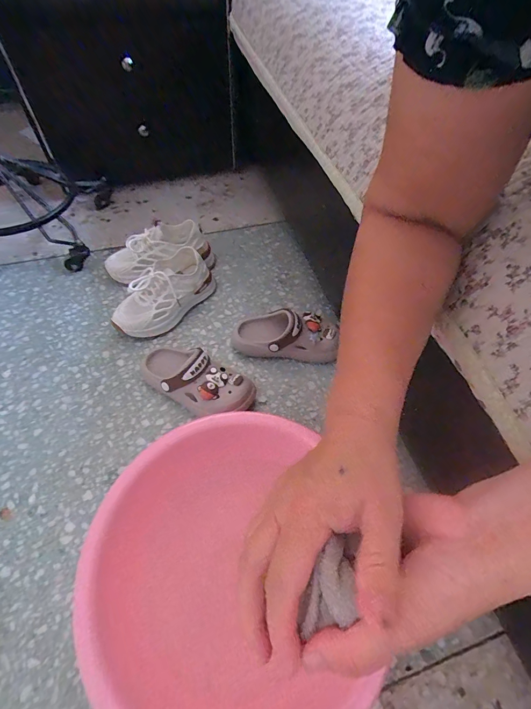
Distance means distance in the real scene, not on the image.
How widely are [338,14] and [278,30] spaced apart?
0.113 meters

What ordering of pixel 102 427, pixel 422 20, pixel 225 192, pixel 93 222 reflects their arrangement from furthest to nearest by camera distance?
1. pixel 225 192
2. pixel 93 222
3. pixel 102 427
4. pixel 422 20

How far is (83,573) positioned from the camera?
1.199ft

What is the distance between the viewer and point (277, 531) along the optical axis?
0.195m

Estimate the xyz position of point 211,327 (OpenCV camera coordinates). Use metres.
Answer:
(-0.111, -0.055, 0.694)

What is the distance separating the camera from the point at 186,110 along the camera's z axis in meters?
1.068

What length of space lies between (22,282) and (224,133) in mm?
959

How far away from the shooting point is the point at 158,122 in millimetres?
1028

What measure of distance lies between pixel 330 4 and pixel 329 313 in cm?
49.4

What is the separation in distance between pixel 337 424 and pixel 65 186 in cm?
96.2

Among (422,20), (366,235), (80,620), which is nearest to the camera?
(422,20)

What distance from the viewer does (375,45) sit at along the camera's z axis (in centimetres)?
42.2

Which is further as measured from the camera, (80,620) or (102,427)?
(102,427)

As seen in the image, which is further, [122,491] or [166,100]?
[166,100]

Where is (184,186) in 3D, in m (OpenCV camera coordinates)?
(-0.237, -0.491, 0.988)

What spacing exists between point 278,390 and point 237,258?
0.376m

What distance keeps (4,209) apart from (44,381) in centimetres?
59.3

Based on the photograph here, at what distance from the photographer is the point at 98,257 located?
2.636ft

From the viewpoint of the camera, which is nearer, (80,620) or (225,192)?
(80,620)

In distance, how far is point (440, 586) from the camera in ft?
0.531

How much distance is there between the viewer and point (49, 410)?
0.580m

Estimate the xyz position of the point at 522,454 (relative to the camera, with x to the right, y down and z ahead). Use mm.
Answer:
(167, 65, 219)

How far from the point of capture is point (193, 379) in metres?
0.549
